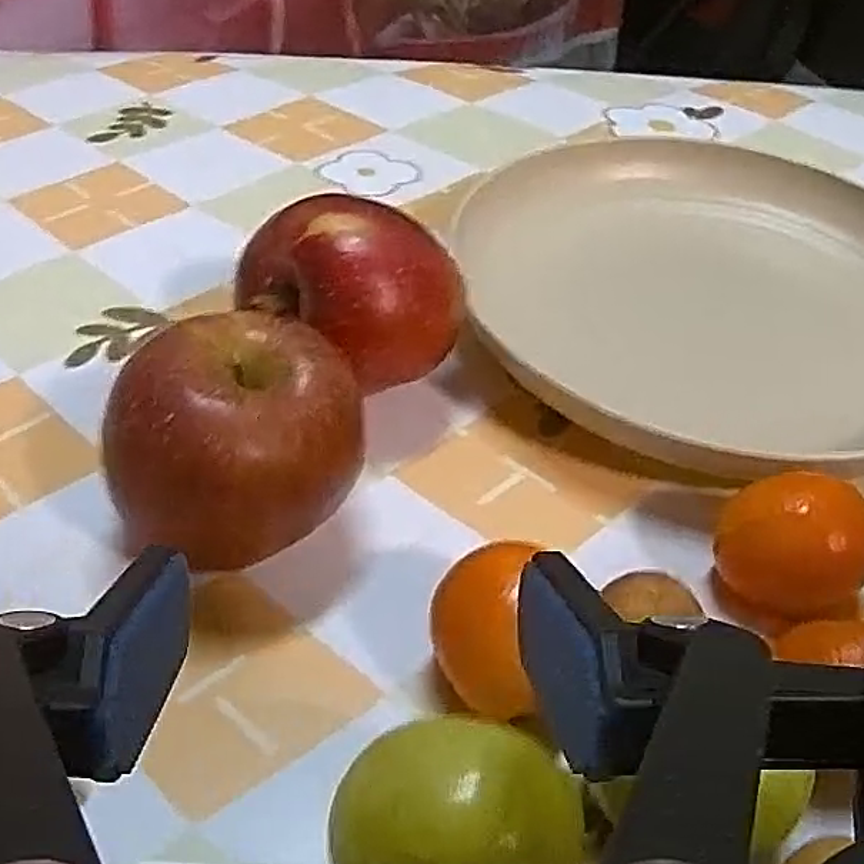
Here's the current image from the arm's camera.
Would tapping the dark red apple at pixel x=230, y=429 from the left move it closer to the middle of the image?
Yes.
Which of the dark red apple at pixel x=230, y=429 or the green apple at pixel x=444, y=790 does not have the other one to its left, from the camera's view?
The dark red apple.
